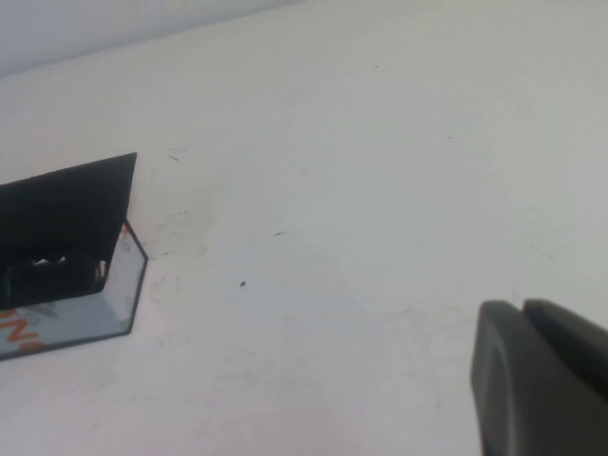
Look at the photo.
[request] The point at [465, 29] farther than the point at [514, 205] by?
a: 34.4 centimetres
b: 19.3 centimetres
c: 10.8 centimetres
[reply] b
[request] I need to know which of the point at [387, 139] and the point at [245, 324] is farther from the camera.
a: the point at [387, 139]
b: the point at [245, 324]
[reply] a
[request] which one closer to camera, the point at [549, 218] or the point at [44, 147]?
a: the point at [549, 218]
b: the point at [44, 147]
[reply] a
[request] So how far away from us is the point at [63, 353] in this picture?
a: 20.4 centimetres
b: 35.4 centimetres
[reply] b
[request] Distance between the point at [63, 353] and the point at [44, 147] please
a: 29.1 centimetres
b: 58.7 centimetres
[reply] a
